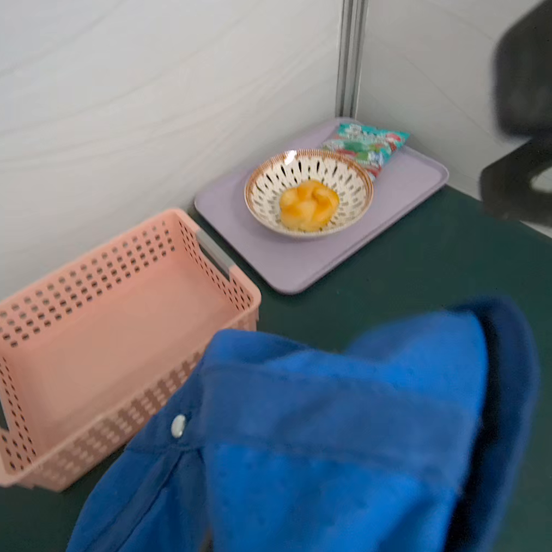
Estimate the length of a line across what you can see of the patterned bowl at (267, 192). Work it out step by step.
True span ~ 20.0 cm
Edges: (244, 193), (372, 193)
Span in the image = 372 - 244 = 128 px
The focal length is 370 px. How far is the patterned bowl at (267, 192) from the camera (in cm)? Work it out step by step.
Distance = focal length * true span / span in the image = 370 * 20.0 / 128 = 57.8 cm
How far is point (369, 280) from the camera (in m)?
0.507
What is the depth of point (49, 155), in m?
0.453
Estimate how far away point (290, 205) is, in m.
0.550
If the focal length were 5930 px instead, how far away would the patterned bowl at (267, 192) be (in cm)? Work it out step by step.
Distance = focal length * true span / span in the image = 5930 * 20.0 / 128 = 926.6 cm
